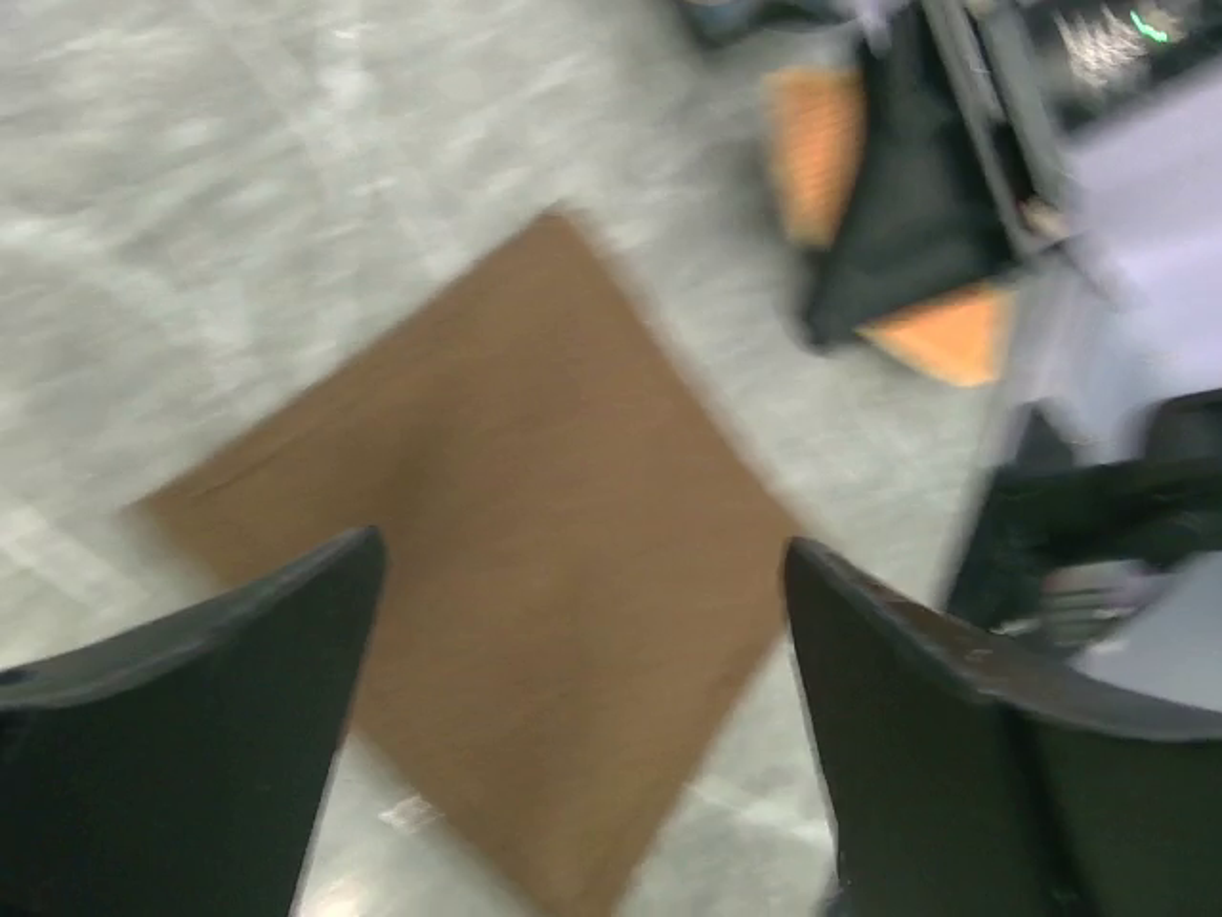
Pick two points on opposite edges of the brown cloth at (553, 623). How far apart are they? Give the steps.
Physical span ≈ 24.1 cm
Edges: (354, 359), (679, 789)
Span in the image = √((679 - 354)² + (789 - 359)²) = 539 px
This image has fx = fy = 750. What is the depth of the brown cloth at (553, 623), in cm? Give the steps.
Depth = focal length · physical span / span in the image = 750 · 24.1 / 539 = 33.5 cm
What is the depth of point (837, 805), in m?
0.11
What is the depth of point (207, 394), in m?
0.29
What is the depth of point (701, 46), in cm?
45.8
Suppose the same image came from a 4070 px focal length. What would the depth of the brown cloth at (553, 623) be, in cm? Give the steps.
Depth = focal length · physical span / span in the image = 4070 · 24.1 / 539 = 182.0 cm
